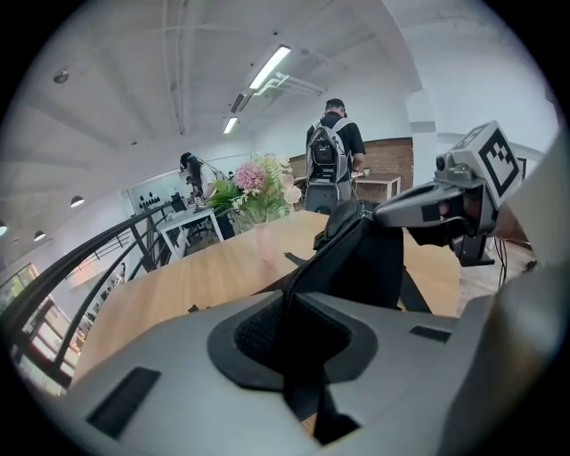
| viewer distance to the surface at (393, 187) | 2.13 m. |
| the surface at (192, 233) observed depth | 2.98 m. |
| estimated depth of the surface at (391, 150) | 1.90 m. |
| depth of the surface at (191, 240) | 2.82 m. |
